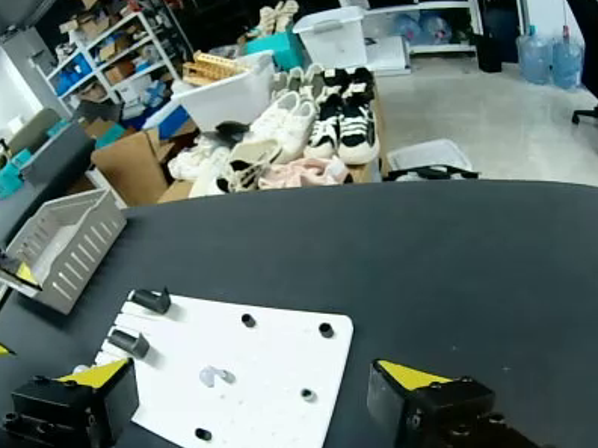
Need depth of the box at (68, 248) from the camera. Report lengths in mm.
Answer:
414
Quick sanity check: the board at (240, 383) more than 500 millimetres out from the camera? Return a boolean.
Answer:
false
Estimate the distance from the camera to point (313, 9). Report lengths in mm.
Answer:
2886
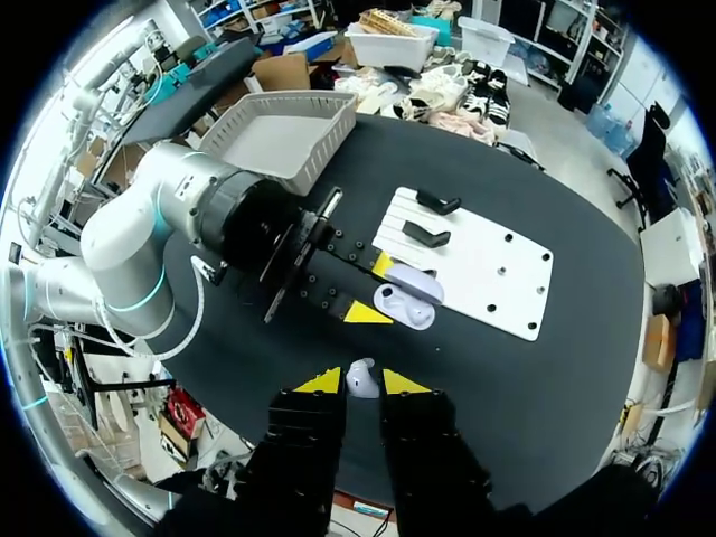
Need depth of point (331, 297) from the camera. Report lengths in mm.
Answer:
187
Quick sanity check: the open case at (404, 303) more than 300 millimetres out from the camera? Return a boolean.
Answer:
false
Estimate the distance from the camera to the white board at (492, 270). Report lengths in mm.
Answer:
321
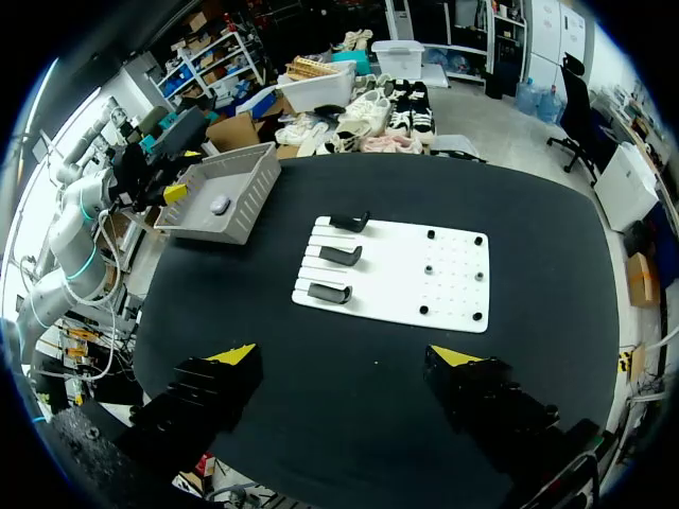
Need depth of the board at (398, 274) from the camera. Report lengths in mm.
Answer:
324
Quick sanity check: point (205, 334) more than 200 millimetres out from the camera? Return a boolean.
Answer:
true
Estimate the distance from the camera to point (355, 180). Report lengths in mm.
Answer:
427
